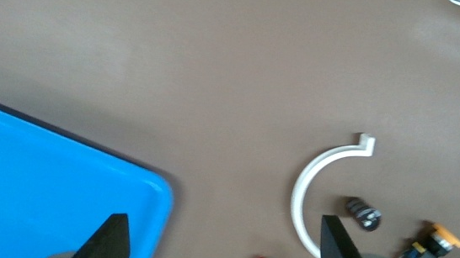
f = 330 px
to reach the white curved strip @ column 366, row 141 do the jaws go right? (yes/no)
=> yes
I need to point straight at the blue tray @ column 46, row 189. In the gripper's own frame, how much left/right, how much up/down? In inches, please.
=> left: 10.0 and down: 2.6
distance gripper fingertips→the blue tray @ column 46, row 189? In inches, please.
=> 14.5
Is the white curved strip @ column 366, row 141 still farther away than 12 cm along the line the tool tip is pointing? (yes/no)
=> yes
